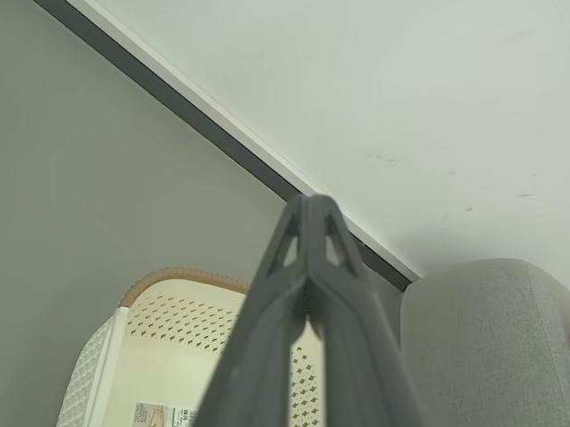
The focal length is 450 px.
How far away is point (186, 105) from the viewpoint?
72.4cm

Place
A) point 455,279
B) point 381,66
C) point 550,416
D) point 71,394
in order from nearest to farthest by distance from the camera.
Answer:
point 71,394, point 550,416, point 381,66, point 455,279

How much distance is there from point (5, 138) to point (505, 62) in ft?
2.17

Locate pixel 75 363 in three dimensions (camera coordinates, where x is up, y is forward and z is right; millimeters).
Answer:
(-160, 478, -222)

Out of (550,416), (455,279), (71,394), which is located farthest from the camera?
(455,279)

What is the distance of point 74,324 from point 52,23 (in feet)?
1.48

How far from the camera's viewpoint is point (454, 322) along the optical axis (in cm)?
65.9

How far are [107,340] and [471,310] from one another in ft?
1.68

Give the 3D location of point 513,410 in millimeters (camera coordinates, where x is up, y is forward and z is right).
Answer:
(-242, 527, 280)

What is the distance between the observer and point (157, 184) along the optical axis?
65.8 cm

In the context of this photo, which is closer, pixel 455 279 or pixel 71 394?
pixel 71 394

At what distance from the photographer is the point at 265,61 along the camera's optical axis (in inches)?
25.62

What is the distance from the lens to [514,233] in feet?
2.60

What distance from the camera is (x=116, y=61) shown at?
687 mm

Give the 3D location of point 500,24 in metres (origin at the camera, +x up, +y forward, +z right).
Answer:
(0.254, 0.559, 0.289)

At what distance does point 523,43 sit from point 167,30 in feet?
1.66

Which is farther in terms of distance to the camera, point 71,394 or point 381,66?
point 381,66

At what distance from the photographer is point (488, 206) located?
2.500ft

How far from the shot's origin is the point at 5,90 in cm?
55.8

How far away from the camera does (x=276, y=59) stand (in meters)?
0.65

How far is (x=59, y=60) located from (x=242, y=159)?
318 mm

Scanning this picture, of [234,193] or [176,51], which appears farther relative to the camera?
[234,193]

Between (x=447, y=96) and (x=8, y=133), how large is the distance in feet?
1.96
